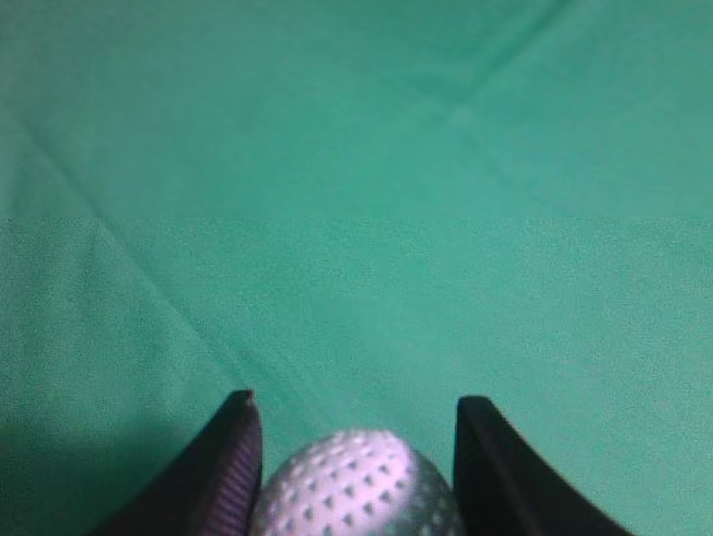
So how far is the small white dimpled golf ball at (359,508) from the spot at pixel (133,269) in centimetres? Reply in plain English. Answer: I get 25.6 cm.
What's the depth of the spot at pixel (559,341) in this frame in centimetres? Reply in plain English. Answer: The spot at pixel (559,341) sits about 26.7 cm away.
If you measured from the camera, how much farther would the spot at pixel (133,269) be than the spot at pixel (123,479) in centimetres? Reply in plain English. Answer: 5.4 cm more distance.
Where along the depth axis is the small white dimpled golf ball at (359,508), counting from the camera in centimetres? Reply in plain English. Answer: Approximately 9.8 cm.
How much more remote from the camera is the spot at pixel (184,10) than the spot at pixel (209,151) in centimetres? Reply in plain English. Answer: It's 6.5 cm farther away.
